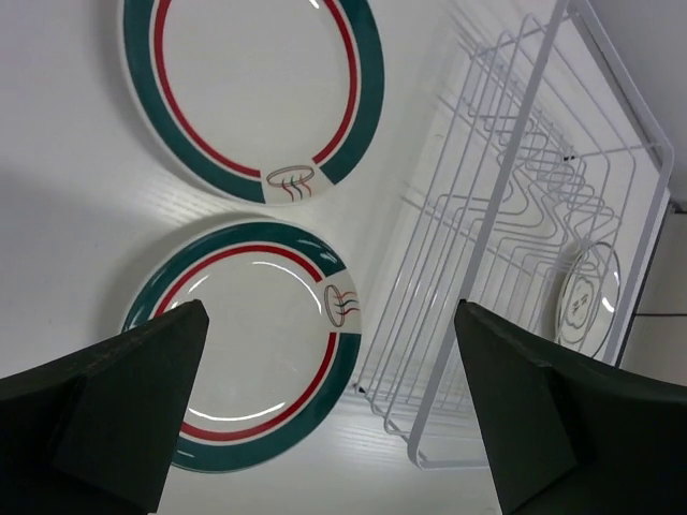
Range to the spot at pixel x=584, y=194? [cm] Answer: 61.9 cm
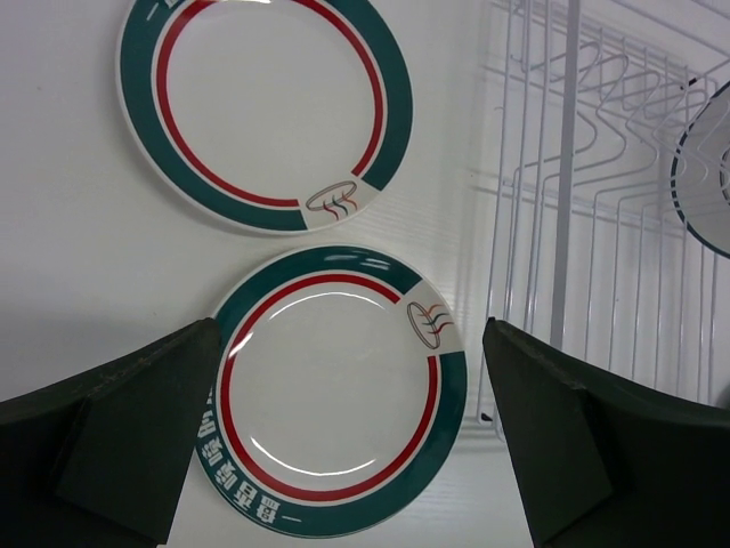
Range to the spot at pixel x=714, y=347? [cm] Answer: 47.9 cm
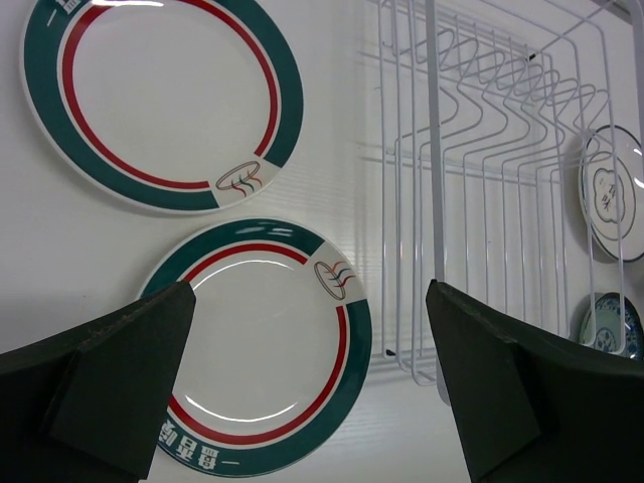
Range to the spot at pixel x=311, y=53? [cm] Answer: 37.1 cm
